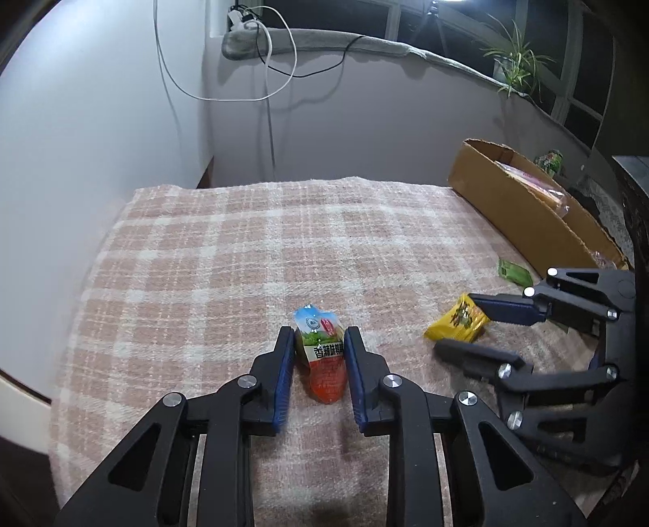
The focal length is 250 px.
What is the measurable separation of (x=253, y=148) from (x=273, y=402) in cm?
61.1

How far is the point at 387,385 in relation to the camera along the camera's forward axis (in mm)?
74

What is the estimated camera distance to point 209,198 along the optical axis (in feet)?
0.645

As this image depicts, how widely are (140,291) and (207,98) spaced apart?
0.511 meters

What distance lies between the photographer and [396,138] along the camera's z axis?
0.581 m

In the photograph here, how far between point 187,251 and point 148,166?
0.195 m

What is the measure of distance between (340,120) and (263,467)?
63.3 centimetres

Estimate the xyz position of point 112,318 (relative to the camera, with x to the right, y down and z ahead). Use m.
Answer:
(-0.134, 0.034, 0.113)

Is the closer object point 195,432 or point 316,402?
point 195,432

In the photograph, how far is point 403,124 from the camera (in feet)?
1.806

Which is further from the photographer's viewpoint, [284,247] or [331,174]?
[331,174]

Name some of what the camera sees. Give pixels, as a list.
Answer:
- potted plant [513,66]

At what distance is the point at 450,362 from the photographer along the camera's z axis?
0.121 meters

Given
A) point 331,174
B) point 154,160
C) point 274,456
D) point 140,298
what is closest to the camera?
point 274,456

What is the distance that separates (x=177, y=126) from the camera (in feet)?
1.032

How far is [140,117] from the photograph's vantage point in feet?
0.660

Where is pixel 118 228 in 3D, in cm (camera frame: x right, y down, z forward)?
(-17.8, -3.2, 16.1)

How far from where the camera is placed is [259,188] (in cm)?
21.4
